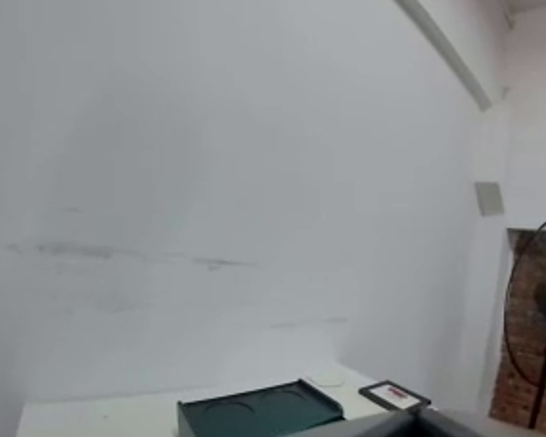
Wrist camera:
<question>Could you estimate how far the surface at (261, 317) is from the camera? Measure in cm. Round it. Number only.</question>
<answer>73</answer>
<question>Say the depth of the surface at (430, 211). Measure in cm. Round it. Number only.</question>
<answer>111</answer>
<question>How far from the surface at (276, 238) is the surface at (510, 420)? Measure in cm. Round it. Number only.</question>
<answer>176</answer>
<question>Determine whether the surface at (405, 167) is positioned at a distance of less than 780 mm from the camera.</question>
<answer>nope</answer>
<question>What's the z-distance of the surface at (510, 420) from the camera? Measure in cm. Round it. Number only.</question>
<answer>103</answer>
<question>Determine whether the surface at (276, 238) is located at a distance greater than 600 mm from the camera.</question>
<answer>yep</answer>
